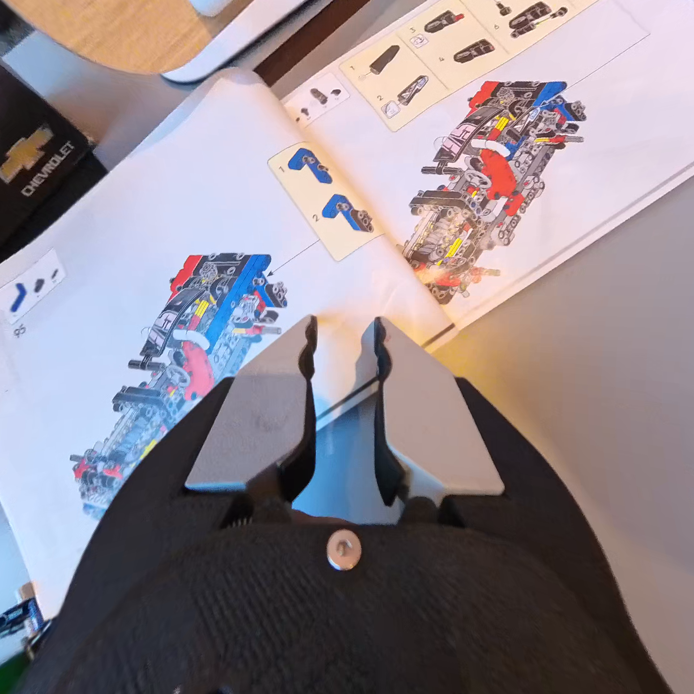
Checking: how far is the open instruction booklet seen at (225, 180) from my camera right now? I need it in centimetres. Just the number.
17.5
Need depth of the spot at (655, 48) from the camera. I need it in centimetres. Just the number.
17.8
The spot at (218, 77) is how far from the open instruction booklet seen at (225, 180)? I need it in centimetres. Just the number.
7.0
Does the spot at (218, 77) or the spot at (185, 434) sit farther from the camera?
spot at (218, 77)
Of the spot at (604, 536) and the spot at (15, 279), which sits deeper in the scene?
spot at (15, 279)
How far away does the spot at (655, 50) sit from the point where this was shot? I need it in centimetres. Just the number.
17.8
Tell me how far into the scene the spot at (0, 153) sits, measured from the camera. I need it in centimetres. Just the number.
17.4
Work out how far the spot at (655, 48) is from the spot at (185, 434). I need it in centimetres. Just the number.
32.5
